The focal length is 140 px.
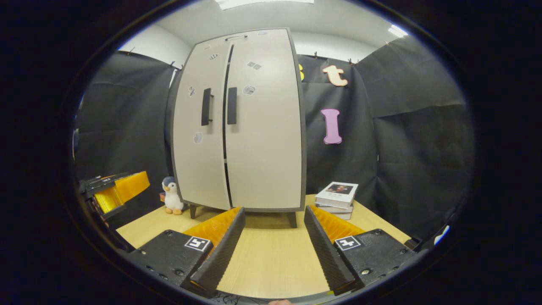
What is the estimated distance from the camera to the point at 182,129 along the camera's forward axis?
1.347 ft

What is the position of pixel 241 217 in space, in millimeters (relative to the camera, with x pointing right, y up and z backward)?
(-33, -75, -130)

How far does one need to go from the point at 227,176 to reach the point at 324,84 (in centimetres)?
102.7

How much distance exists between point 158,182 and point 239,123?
0.742 meters

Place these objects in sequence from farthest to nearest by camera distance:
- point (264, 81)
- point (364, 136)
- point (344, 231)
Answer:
point (364, 136) → point (264, 81) → point (344, 231)

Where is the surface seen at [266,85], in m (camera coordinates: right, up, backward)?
(-0.016, 0.257, -0.378)

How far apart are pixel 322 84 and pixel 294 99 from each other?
2.400 feet

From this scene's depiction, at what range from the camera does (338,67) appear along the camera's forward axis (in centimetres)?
86.1

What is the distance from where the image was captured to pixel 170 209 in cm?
47.5

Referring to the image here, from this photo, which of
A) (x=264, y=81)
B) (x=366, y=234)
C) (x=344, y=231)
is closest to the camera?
(x=366, y=234)

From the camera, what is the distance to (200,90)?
1.247 feet

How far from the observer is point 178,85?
40.6cm

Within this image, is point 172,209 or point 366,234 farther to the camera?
point 172,209

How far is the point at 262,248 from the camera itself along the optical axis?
0.338 meters

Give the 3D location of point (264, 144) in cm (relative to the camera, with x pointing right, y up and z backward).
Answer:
(-2.1, 4.0, -39.7)

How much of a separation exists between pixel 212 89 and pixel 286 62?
0.286 metres

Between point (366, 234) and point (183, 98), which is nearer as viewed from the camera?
point (366, 234)

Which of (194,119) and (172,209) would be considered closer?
(194,119)

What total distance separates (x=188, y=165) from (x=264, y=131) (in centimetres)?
30.1

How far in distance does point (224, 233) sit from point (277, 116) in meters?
0.374

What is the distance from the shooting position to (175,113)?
0.417 m

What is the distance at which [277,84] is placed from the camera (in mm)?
383

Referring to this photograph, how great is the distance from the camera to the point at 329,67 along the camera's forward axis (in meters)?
0.869
